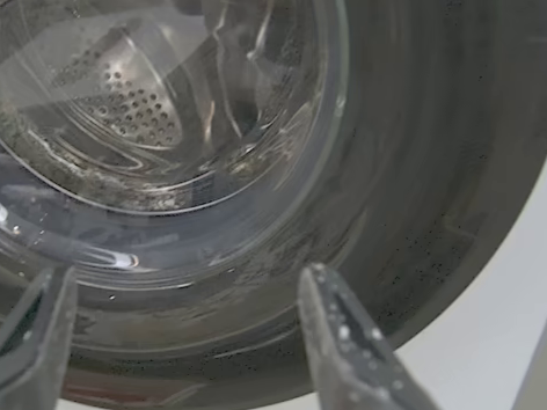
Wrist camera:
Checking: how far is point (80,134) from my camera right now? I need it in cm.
The distance from the camera to point (80,134) comes out to 41.5 centimeters.
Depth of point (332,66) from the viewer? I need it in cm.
Point (332,66) sits 33.0 centimeters from the camera.
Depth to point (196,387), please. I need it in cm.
Point (196,387) sits 40.5 centimeters from the camera.
